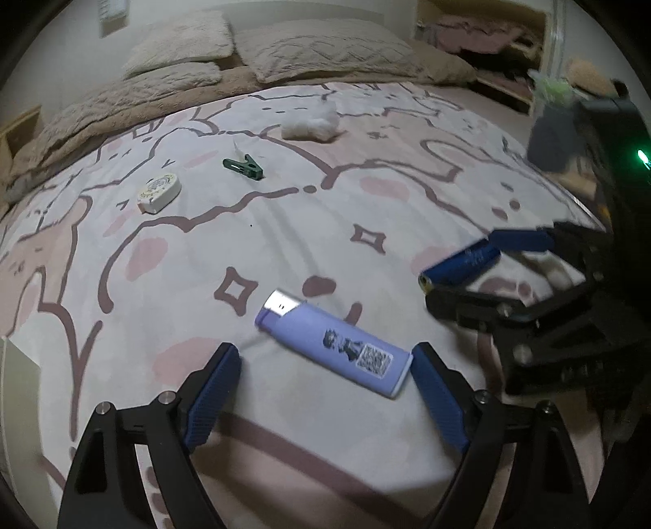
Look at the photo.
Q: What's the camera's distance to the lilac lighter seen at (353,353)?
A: 111 millimeters
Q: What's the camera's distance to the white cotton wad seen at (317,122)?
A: 279 millimeters
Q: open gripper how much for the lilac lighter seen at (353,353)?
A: 23 millimeters
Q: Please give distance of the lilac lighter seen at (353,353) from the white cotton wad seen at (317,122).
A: 292 millimeters
